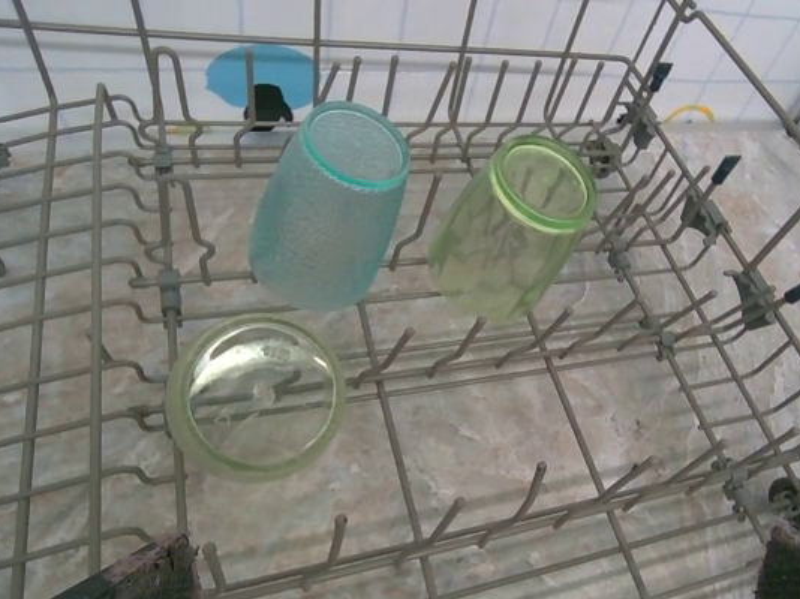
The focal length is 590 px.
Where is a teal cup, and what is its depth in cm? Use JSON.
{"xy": [327, 202], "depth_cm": 28.1}
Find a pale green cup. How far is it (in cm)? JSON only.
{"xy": [514, 225], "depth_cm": 31.0}
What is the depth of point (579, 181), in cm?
33.2
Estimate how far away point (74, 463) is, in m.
0.311
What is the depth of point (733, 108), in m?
0.692
